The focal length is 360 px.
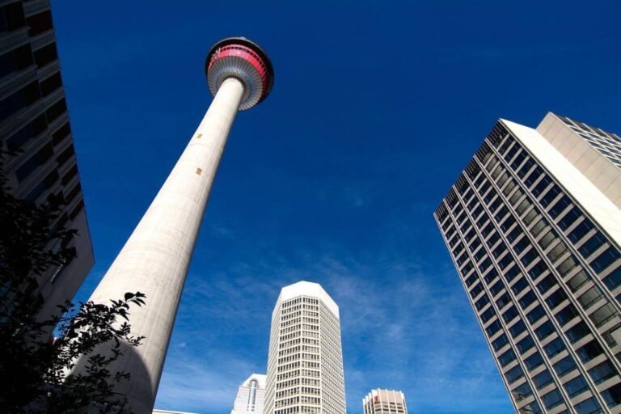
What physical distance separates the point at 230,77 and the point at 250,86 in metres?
4.03

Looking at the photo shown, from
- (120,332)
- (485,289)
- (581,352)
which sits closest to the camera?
(120,332)

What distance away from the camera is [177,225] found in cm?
3397

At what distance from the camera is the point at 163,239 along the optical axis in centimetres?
3173

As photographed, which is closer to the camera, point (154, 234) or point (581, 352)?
point (154, 234)

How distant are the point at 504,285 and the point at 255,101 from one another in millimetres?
55682

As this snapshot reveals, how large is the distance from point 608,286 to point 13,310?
56.5 meters

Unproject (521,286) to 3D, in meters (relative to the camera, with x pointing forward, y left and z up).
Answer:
(58.25, -33.91, -12.77)

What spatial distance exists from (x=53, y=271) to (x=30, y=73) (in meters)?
17.6

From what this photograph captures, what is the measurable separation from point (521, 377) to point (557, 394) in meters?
6.89

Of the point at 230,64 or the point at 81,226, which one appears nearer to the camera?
the point at 81,226

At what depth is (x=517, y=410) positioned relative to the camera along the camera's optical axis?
5372 centimetres

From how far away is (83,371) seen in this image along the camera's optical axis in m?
23.0

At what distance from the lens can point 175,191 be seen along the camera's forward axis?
1459 inches

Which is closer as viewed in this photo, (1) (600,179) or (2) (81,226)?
(2) (81,226)

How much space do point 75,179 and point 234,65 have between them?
126ft

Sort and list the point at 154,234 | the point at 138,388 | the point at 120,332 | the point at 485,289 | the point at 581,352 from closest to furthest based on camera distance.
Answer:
the point at 120,332 < the point at 138,388 < the point at 154,234 < the point at 581,352 < the point at 485,289

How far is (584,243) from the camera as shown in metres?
48.7

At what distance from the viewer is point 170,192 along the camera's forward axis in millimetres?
36938

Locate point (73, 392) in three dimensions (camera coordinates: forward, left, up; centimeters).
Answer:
(1078, 702, -551)

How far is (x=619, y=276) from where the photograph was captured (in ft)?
141

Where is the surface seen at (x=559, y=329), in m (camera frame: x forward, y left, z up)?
(49.56, -33.93, -16.71)

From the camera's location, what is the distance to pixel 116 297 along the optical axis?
1037 inches
